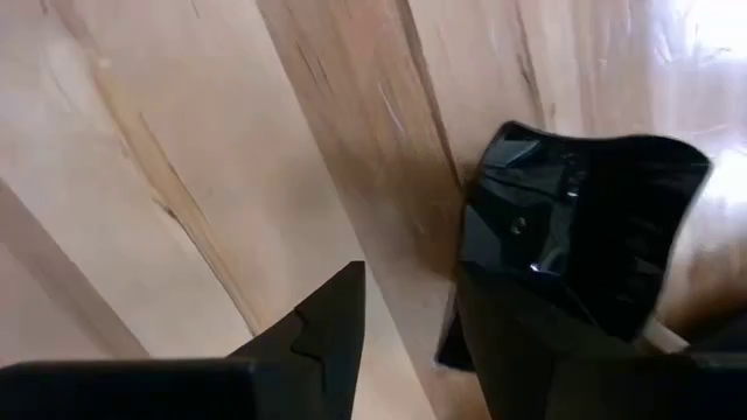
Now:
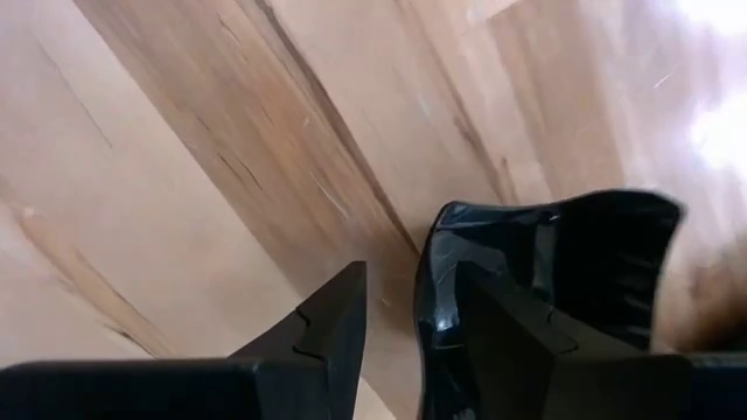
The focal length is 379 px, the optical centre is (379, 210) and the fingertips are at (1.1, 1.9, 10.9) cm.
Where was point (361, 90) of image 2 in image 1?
[439, 7]
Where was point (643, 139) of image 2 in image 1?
[679, 109]
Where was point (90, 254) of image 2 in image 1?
[153, 122]
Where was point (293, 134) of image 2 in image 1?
[370, 38]
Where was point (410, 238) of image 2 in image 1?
[455, 168]
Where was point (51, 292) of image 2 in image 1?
[110, 153]
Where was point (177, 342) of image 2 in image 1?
[218, 232]
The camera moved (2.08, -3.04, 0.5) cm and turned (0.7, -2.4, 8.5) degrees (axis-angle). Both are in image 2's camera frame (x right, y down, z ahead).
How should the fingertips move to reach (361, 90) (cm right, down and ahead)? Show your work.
Match in image 1: (439, 7)
Lens distortion: small
Without the rotation = (439, 7) rotated by (-0.7, 2.4, -8.5) degrees = (424, 4)
Parallax in y = 4 - 90 = -86 px
Pixels from centre = 4 - 210 = -206 px
Depth = (focal length * move down - pixels from centre * move ahead) / parallax = (379 * (-3.04) - (-206) * 0.5) / (-86) = (-1152.16 - (-103)) / (-86) = -1049.16 / (-86) = 12.2 cm
Right of the camera = (x - centre x) * depth / focal length = (361 - 379) * 12.2 / 379 = -0.6 cm
Down from the camera = (y - centre y) * depth / focal length = (90 - 210) * 12.2 / 379 = -3.9 cm
From the fingertips = (right, down, depth) - fingertips = (-0.6, -3.9, 12.2) - (1.1, 1.9, 10.9) = (-1.7, -5.8, 1.3) cm
Between the fingers? no
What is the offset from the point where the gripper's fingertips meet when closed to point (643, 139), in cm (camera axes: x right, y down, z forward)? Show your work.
Match in image 1: (679, 109)
Lens distortion: small
Without the rotation = (679, 109) rotated by (-0.7, 2.4, -8.5) degrees = (686, 65)
Parallax in y = 65 - 139 = -74 px
Pixels from centre = 65 - 210 = -145 px
Depth = (focal length * move down - pixels from centre * move ahead) / parallax = (379 * (-3.04) - (-145) * 0.5) / (-74) = (-1152.16 - (-72.5)) / (-74) = -1079.66 / (-74) = 14.6 cm
Right of the camera = (x - centre x) * depth / focal length = (643 - 379) * 14.6 / 379 = 10.2 cm
Down from the camera = (y - centre y) * depth / focal length = (139 - 210) * 14.6 / 379 = -2.7 cm
From the fingertips = (right, down, depth) - fingertips = (10.2, -2.7, 14.6) - (1.1, 1.9, 10.9) = (9.1, -4.6, 3.7) cm
Between the fingers? no
